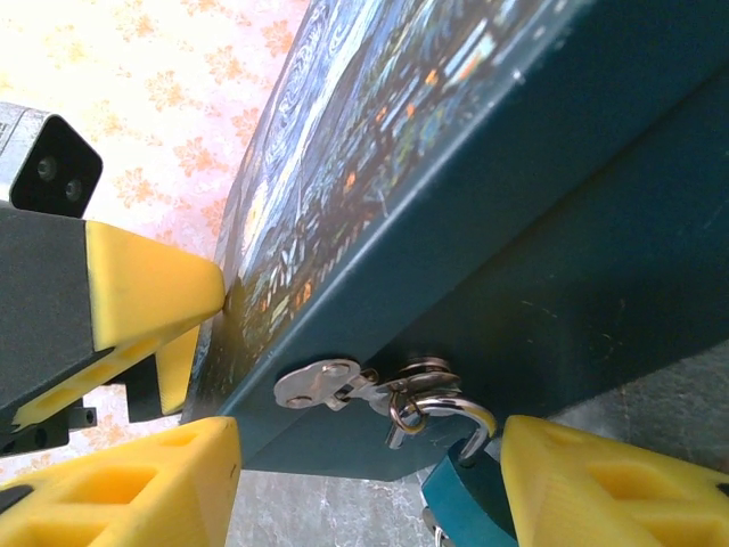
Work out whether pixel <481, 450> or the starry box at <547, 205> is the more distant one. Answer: pixel <481, 450>
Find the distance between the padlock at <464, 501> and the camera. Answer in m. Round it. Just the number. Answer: 0.10
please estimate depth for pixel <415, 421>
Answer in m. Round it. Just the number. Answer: 0.10
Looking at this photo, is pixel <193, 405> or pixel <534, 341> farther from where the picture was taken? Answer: pixel <193, 405>
